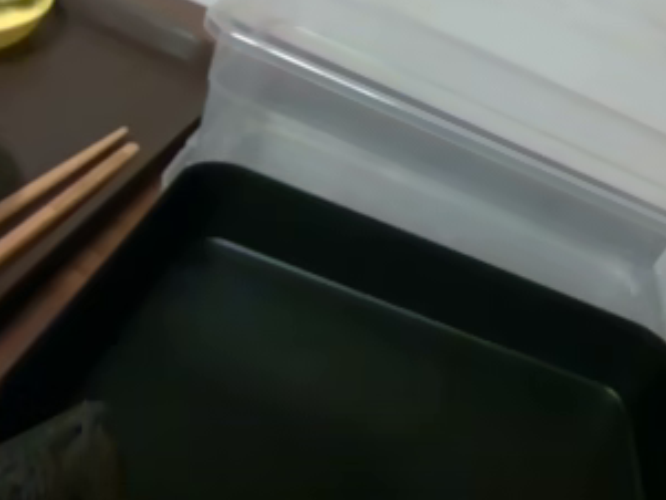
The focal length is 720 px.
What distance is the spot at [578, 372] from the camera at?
38 cm.
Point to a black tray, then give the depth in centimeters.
[383, 412], 32 cm
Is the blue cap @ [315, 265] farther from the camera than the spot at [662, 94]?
Not found.
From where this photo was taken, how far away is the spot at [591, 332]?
37 cm.
